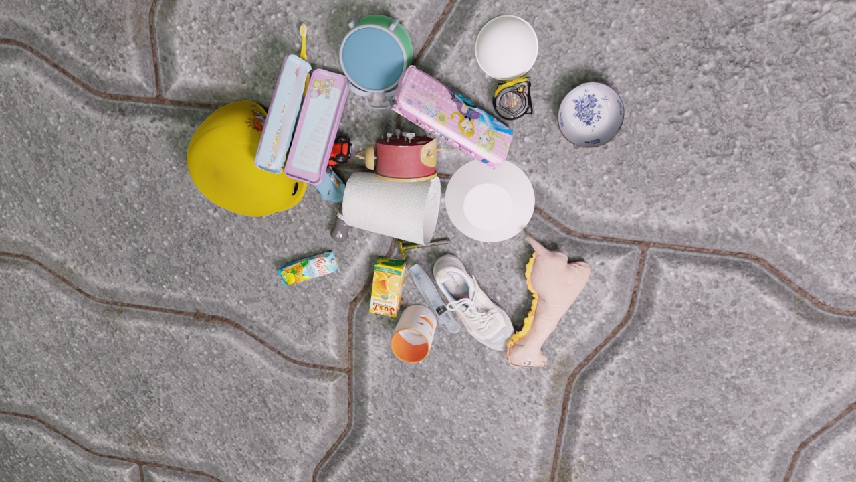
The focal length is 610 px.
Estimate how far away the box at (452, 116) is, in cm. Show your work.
Endpoints: (398, 86), (507, 153)
Physical size: about 23.1 cm
Size in the image = sqrt((507 - 398)^2 + (153 - 86)^2) = 128 px
Distance from the camera = focal length * physical size / size in the image = 610 * 23.1 / 128 = 110.1 cm
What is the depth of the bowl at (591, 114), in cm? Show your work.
Endpoints: (557, 114), (624, 114)
Physical size: about 11.7 cm
Size in the image = 624 - 557 = 67 px
Distance from the camera = focal length * physical size / size in the image = 610 * 11.7 / 67 = 106.5 cm
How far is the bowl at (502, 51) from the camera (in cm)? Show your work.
Endpoints: (506, 15), (506, 80)
Physical size: about 11.4 cm
Size in the image = 80 - 15 = 65 px
Distance from the camera = focal length * physical size / size in the image = 610 * 11.4 / 65 = 107.0 cm
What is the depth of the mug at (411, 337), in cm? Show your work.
Endpoints: (422, 305), (405, 362)
Physical size: about 12.5 cm
Size in the image = sqrt((422 - 405)^2 + (362 - 305)^2) = 59 px
Distance from the camera = focal length * physical size / size in the image = 610 * 12.5 / 59 = 129.2 cm
